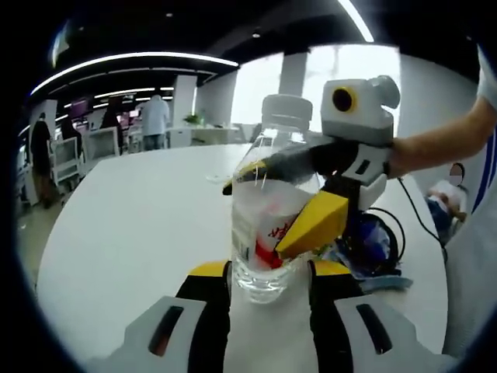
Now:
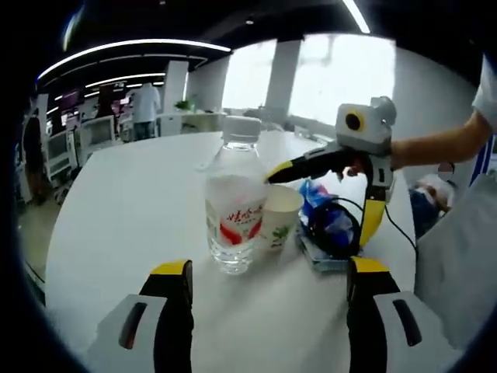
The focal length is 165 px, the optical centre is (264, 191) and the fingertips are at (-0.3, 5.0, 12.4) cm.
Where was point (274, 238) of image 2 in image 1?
[312, 256]
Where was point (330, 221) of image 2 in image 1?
[366, 233]
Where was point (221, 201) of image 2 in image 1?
[256, 210]
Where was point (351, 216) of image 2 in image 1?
[386, 227]
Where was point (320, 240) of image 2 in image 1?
[358, 255]
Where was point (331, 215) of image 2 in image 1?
[365, 227]
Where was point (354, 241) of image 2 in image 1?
[391, 255]
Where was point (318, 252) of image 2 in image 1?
[357, 269]
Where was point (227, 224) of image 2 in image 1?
[266, 242]
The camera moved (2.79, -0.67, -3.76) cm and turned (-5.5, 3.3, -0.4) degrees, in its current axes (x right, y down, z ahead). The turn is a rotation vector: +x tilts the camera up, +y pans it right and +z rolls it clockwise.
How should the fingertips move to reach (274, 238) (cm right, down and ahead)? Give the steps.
Same point in image 1: (312, 256)
Lens distortion: too large to triangulate
Estimated depth ≈ 20.7 cm
Right of the camera = (x - centre x) · depth / focal length = (274 - 264) · 20.7 / 165 = 1.3 cm
Down from the camera = (y - centre y) · depth / focal length = (238 - 191) · 20.7 / 165 = 5.9 cm
Offset = (right, down, depth) - fingertips = (1.3, 5.9, 20.7) - (-0.3, 5.0, 12.4) = (1.6, 0.9, 8.3) cm
Would closing now pinch that exact spot? no
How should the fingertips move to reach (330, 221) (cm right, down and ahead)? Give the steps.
Same point in image 1: (366, 233)
Lens distortion: too large to triangulate
Estimated depth ≈ 25.2 cm
Right of the camera ≈ 10.7 cm
Down from the camera ≈ 4.8 cm
Offset = (right, down, depth) - fingertips = (10.7, 4.8, 25.2) - (-0.3, 5.0, 12.4) = (11.0, -0.2, 12.8) cm
Would closing now pinch that exact spot? no
